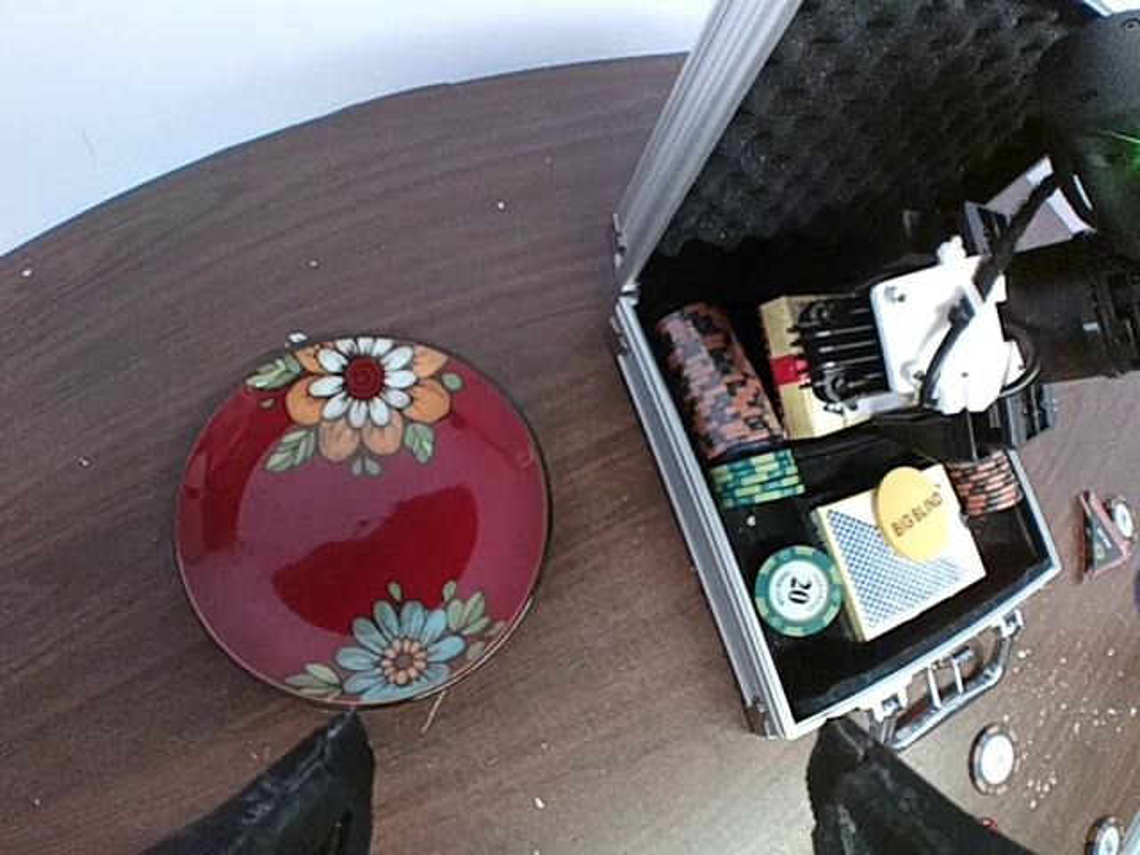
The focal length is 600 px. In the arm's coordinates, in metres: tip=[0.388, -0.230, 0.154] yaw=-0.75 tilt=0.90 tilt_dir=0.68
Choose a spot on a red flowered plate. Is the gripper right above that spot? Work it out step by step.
Red flowered plate: at (366, 503)
Where the gripper would land: (528, 738)
Error right in the image ≈ -0.072 m
Error up in the image ≈ 0.090 m
Image right, in the arm's axes = (cos(yaw), sin(yaw)) = (cos(-0.75), sin(-0.75)) = (0.732, -0.682)
Image up, in the arm's axes = (-sin(yaw), cos(yaw)) = (0.682, 0.732)
Move = error right · image right + error up · image up = -0.072 · (0.732, -0.682) + 0.090 · (0.682, 0.732) = (0.009, 0.115) m
New position = tip + move = (0.388, -0.230) + (0.009, 0.115) = (0.397, -0.115) m
Length of the move = √(0.009² + 0.115²) = 0.115 m
Lined up (within 0.02 m)? 0.115 ≥ 0.02, so no
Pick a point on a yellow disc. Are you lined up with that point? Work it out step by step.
Yellow disc: at (912, 515)
Where the gripper would land: (528, 738)
Error right in the image ≈ 0.175 m
Error up in the image ≈ 0.094 m
Image right, in the arm's axes = (cos(yaw), sin(yaw)) = (cos(-0.75), sin(-0.75)) = (0.732, -0.682)
Image up, in the arm's axes = (-sin(yaw), cos(yaw)) = (0.682, 0.732)
Move = error right · image right + error up · image up = 0.175 · (0.732, -0.682) + 0.094 · (0.682, 0.732) = (0.192, -0.051) m
New position = tip + move = (0.388, -0.230) + (0.192, -0.051) = (0.580, -0.281) m
Length of the move = √(0.192² + (-0.051)²) = 0.199 m
Lined up (within 0.02 m)? 0.199 ≥ 0.02, so no
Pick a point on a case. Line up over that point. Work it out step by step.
Case: at (816, 120)
Where the gripper would land: (528, 738)
Error right in the image ≈ 0.088 m
Error up in the image ≈ 0.209 m
Image right, in the arm's axes = (cos(yaw), sin(yaw)) = (cos(-0.75), sin(-0.75)) = (0.732, -0.682)
Image up, in the arm's axes = (-sin(yaw), cos(yaw)) = (0.682, 0.732)
Move = error right · image right + error up · image up = 0.088 · (0.732, -0.682) + 0.209 · (0.682, 0.732) = (0.207, 0.093) m
New position = tip + move = (0.388, -0.230) + (0.207, 0.093) = (0.595, -0.137) m
Length of the move = √(0.207² + 0.093²) = 0.227 m
Lined up already (within 0.02 m)? 0.227 ≥ 0.02, so no
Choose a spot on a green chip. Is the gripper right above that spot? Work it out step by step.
Green chip: at (797, 579)
Where the gripper would land: (528, 738)
Error right in the image ≈ 0.113 m
Error up in the image ≈ 0.065 m
Image right, in the arm's axes = (cos(yaw), sin(yaw)) = (cos(-0.75), sin(-0.75)) = (0.732, -0.682)
Image up, in the arm's axes = (-sin(yaw), cos(yaw)) = (0.682, 0.732)
Move = error right · image right + error up · image up = 0.113 · (0.732, -0.682) + 0.065 · (0.682, 0.732) = (0.127, -0.029) m
New position = tip + move = (0.388, -0.230) + (0.127, -0.029) = (0.515, -0.259) m
Length of the move = √(0.127² + (-0.029)²) = 0.130 m
Lined up (within 0.02 m)? 0.130 ≥ 0.02, so no
